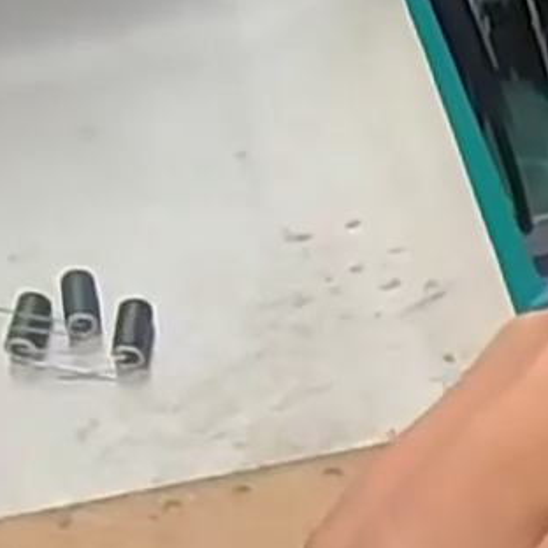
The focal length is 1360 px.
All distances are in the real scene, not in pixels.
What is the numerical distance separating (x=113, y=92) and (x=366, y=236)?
0.325 ft

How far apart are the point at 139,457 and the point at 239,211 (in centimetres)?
8.8

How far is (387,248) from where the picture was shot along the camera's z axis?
1.200ft

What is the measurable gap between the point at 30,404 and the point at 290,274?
75 millimetres

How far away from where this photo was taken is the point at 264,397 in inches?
13.18

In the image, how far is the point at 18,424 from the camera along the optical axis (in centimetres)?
33.3

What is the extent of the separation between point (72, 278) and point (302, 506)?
93 millimetres

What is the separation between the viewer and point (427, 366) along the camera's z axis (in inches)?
13.22

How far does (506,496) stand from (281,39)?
0.882 feet

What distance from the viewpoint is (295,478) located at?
1.025ft

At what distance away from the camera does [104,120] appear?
411 mm

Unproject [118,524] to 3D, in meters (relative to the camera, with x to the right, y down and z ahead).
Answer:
(-0.035, 0.057, 0.308)

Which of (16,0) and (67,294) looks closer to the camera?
(67,294)

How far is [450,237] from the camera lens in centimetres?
36.6

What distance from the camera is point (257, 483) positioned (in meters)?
0.31

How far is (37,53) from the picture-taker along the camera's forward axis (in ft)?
1.42

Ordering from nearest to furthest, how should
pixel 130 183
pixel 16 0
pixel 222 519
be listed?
pixel 222 519, pixel 130 183, pixel 16 0

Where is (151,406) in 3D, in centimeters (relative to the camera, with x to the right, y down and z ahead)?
(-3.0, 3.3, 33.6)

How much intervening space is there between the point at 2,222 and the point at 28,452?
81 mm

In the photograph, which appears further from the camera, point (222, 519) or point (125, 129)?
point (125, 129)

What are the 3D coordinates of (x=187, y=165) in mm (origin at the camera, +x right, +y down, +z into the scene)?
(-25, -31, 400)

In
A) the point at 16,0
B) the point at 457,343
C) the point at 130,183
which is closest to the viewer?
the point at 457,343

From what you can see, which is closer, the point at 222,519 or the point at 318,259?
the point at 222,519
